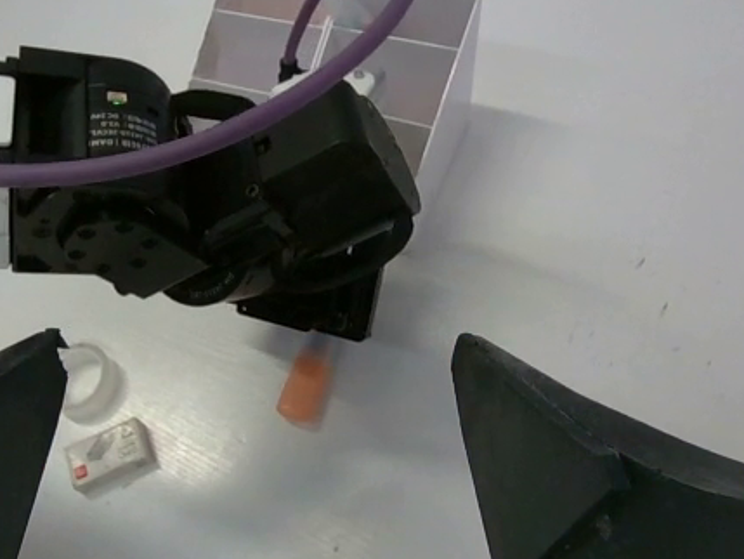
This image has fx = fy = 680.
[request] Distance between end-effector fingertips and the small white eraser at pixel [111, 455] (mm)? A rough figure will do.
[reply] 342
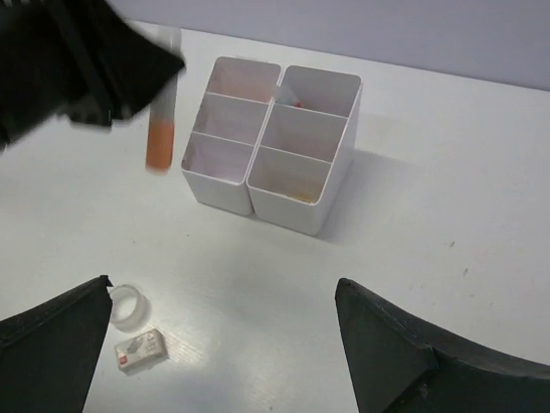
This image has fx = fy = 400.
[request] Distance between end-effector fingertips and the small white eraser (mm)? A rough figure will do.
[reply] 339
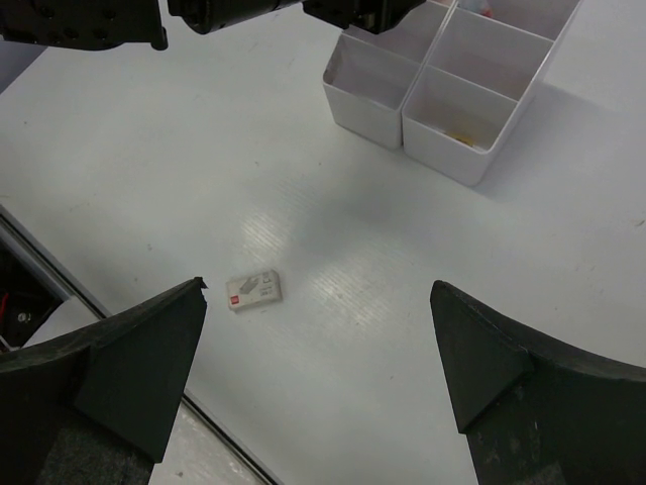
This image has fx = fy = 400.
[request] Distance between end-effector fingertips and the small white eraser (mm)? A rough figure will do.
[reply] 270
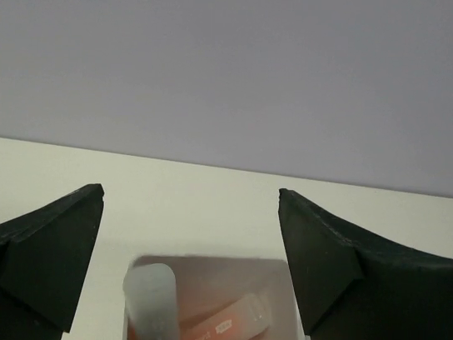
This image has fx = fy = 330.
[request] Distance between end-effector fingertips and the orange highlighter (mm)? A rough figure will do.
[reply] 109
